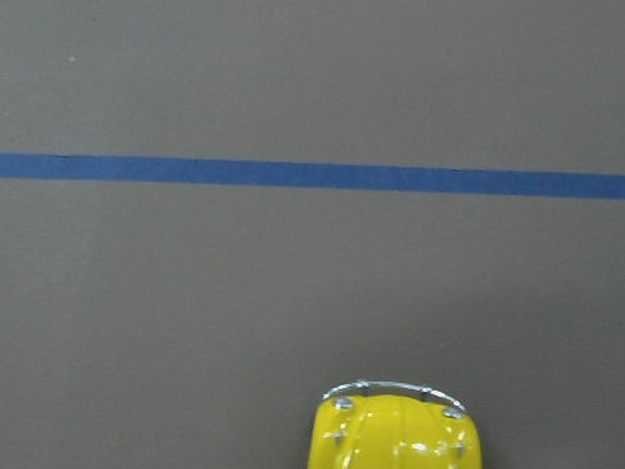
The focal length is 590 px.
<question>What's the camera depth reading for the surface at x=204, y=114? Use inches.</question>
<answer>8.9 inches</answer>
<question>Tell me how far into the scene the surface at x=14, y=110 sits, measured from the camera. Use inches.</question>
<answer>8.9 inches</answer>
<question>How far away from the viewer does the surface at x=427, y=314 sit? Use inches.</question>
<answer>7.8 inches</answer>
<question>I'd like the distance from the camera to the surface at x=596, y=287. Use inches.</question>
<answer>8.0 inches</answer>
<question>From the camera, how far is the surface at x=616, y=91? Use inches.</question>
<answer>9.1 inches</answer>
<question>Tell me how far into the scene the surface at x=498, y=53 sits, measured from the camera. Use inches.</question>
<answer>9.4 inches</answer>
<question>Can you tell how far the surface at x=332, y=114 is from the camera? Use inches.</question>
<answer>8.9 inches</answer>
